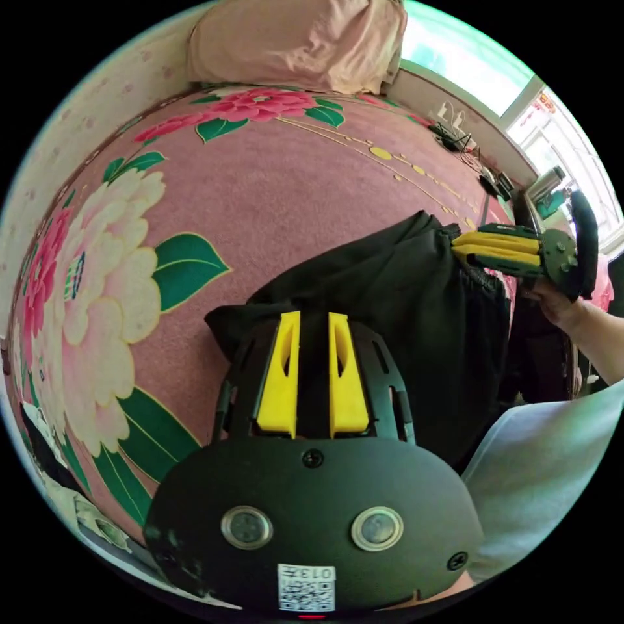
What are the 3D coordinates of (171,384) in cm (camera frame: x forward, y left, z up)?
(16.7, 16.8, -7.9)

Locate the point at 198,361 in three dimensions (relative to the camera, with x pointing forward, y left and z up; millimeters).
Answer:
(179, 130, -49)

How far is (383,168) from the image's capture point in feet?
0.99

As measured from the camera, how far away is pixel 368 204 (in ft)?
0.87

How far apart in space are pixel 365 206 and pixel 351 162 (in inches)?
5.44

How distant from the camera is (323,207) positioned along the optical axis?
249 mm

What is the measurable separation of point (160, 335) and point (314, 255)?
22.1 cm

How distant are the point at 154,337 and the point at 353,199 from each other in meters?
0.36

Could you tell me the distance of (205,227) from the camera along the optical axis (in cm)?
21.7

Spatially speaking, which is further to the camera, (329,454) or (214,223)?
(214,223)

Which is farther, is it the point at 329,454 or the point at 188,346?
the point at 188,346

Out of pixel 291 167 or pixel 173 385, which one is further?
pixel 291 167

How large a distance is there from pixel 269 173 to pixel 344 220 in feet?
0.53

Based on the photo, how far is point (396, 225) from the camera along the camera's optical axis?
0.26 metres

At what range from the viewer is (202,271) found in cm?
20.3

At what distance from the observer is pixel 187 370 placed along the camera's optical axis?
0.17 metres

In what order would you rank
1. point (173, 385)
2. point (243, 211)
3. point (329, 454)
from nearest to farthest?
point (329, 454) → point (173, 385) → point (243, 211)

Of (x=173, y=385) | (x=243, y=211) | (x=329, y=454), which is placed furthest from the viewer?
(x=243, y=211)

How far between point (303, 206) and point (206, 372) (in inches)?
10.16

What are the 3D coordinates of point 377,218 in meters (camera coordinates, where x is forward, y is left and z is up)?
(0.259, -0.102, 0.158)

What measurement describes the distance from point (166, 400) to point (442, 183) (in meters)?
0.71

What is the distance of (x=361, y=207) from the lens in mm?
260

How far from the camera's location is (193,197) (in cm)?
22.9
